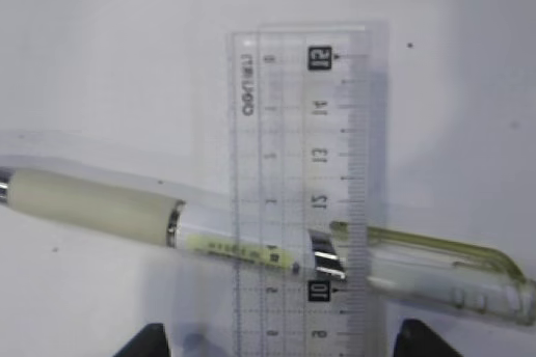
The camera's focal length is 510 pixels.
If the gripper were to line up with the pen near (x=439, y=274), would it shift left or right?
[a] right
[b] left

[a] right

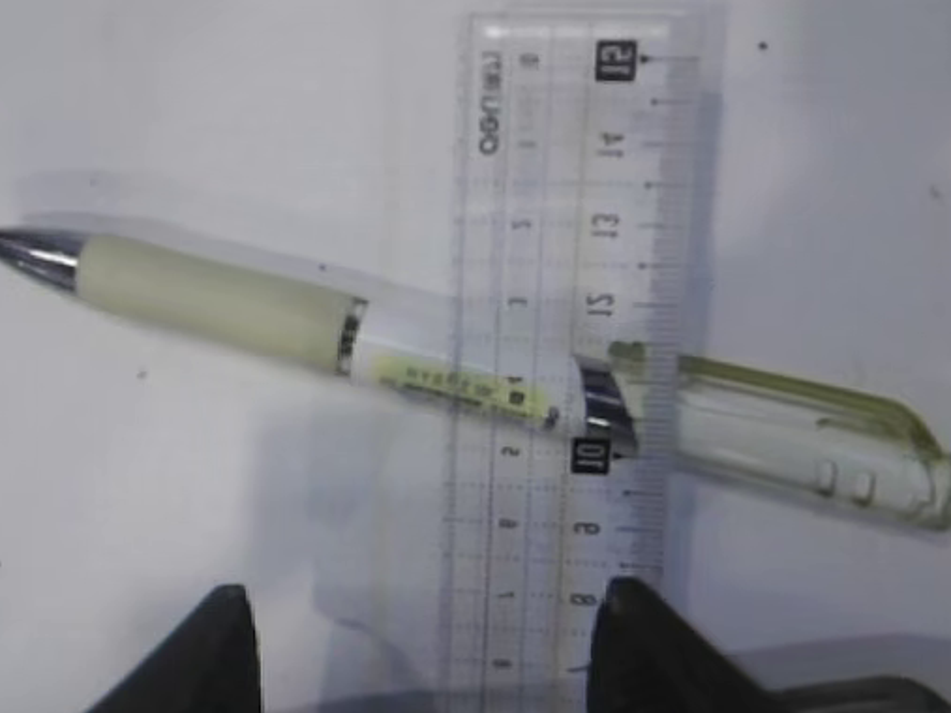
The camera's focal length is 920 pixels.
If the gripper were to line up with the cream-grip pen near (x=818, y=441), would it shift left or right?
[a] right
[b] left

[a] right

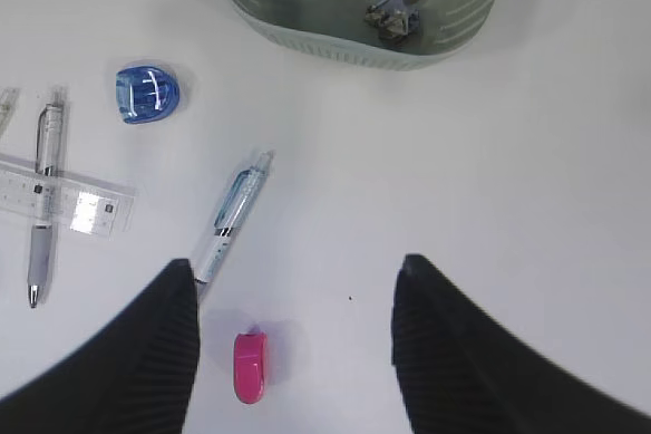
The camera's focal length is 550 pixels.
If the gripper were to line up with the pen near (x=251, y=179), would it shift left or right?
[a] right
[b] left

[b] left

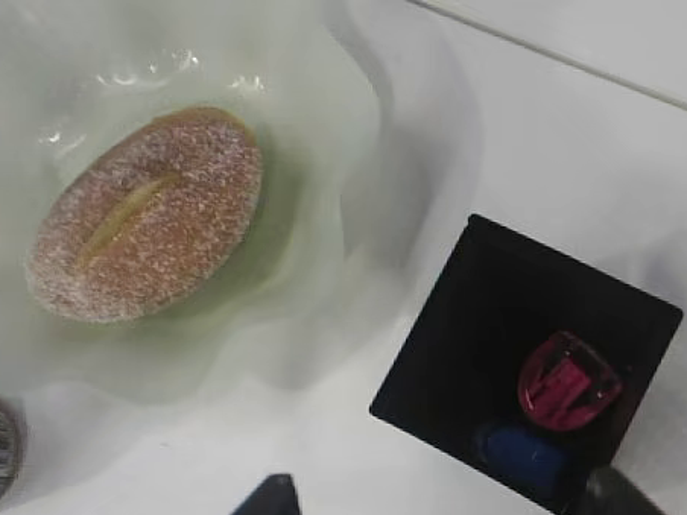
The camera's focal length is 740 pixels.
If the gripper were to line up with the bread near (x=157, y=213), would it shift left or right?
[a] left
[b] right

[a] left

